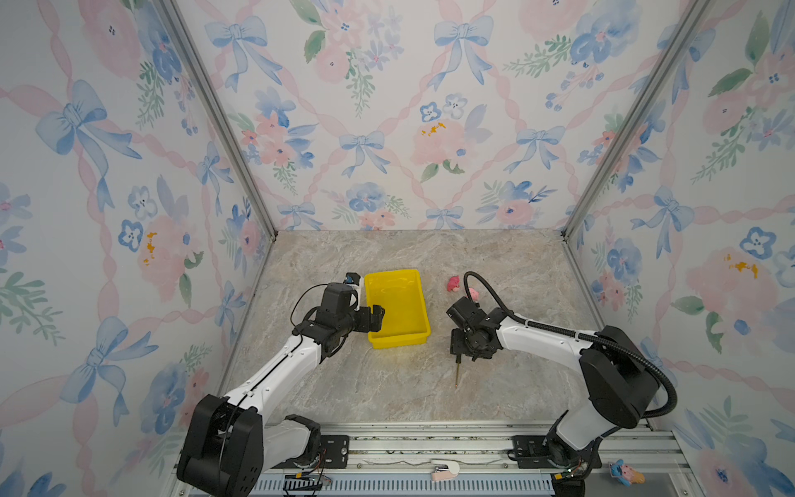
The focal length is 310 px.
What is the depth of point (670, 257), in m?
0.788
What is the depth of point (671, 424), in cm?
77.9
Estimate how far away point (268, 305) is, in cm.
102.6
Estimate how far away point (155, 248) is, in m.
0.659
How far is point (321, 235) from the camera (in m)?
1.220
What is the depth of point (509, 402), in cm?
83.2
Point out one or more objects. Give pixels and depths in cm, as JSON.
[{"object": "white pink clip", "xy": [444, 469], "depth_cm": 71.7}, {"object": "dark pink small toy", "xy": [454, 284], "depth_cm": 103.0}]
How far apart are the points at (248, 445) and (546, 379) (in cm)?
77.2
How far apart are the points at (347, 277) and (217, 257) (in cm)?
43.7
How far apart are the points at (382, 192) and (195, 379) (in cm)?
79.4
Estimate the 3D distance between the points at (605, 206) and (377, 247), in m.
0.802
